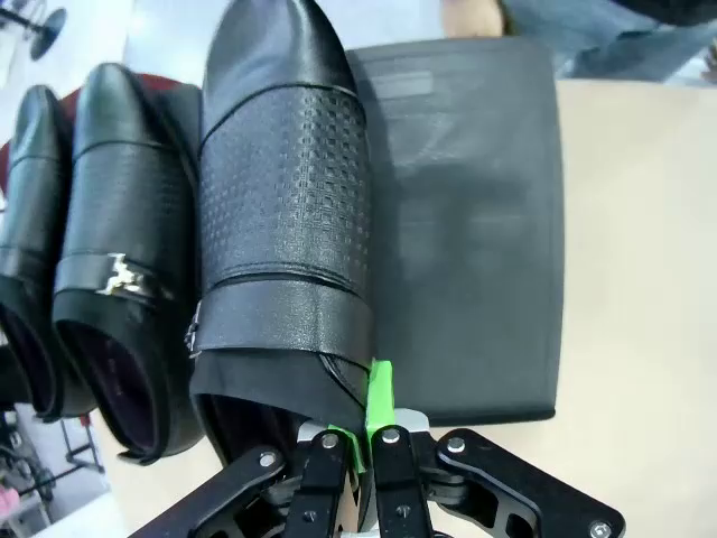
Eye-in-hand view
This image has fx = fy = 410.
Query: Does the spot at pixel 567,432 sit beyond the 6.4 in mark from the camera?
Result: Yes
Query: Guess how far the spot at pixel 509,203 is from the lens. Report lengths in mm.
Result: 228 mm from the camera.
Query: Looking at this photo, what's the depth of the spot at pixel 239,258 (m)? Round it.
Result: Roughly 0.13 m.
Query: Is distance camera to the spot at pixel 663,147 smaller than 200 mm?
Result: No
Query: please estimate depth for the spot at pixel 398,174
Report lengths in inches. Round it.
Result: The depth is 9 in.
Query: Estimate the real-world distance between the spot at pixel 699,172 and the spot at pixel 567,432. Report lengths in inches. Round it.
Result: Approximately 11 in.
